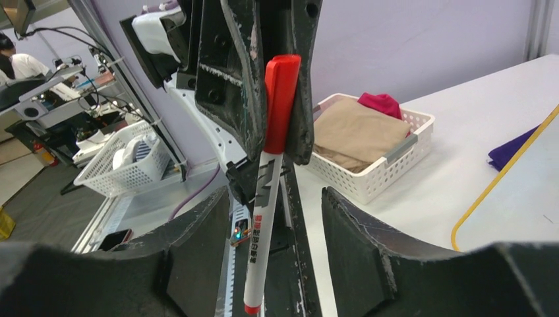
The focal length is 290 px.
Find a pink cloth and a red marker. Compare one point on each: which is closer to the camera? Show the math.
Pink cloth: at (381, 102), depth ≈ 60.7 cm
Red marker: at (282, 67), depth ≈ 11.6 cm
Compare the depths: 11.6 < 60.7
Answer: red marker
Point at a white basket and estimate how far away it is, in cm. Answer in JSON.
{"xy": [362, 185], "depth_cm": 49.6}
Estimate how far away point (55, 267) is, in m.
0.038
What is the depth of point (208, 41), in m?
0.155
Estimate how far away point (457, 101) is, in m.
0.694
